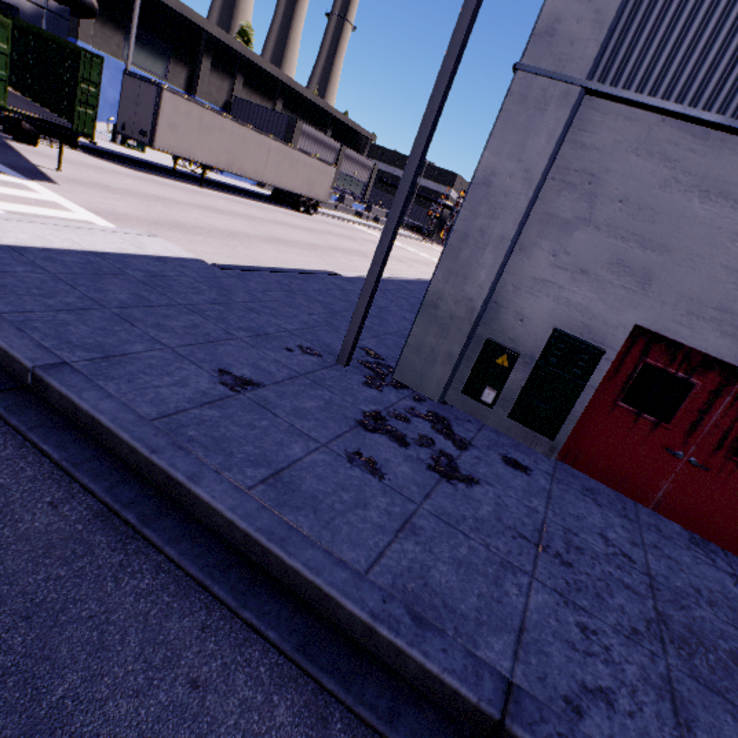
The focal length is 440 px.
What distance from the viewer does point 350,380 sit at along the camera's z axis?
22.8ft

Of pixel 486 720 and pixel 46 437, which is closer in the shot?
pixel 486 720

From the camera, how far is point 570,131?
19.8 feet

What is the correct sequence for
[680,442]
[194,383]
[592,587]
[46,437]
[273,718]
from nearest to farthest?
[273,718], [46,437], [592,587], [194,383], [680,442]

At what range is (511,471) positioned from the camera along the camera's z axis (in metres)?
5.99

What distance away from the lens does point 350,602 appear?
125 inches

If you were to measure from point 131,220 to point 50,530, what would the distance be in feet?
37.4

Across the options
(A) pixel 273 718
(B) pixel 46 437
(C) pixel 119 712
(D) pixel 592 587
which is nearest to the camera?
(C) pixel 119 712

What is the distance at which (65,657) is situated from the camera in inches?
101

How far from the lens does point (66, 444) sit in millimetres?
3977

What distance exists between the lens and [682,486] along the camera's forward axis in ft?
20.3

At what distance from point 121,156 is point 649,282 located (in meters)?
25.4

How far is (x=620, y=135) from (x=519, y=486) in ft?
16.0

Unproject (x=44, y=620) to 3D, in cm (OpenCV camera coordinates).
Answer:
(-193, 150, 271)

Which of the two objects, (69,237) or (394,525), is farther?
(69,237)

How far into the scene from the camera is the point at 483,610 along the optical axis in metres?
3.54

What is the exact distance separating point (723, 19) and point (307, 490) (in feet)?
23.7

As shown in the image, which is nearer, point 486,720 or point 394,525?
point 486,720

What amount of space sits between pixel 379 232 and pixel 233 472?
149 ft

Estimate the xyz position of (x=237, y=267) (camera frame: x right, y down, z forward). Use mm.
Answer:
(-3110, -2414, 10739)

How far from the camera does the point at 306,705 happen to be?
2.73 m

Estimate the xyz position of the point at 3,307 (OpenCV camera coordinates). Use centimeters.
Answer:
(-422, -71, 534)

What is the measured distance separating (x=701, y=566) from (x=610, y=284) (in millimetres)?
3878
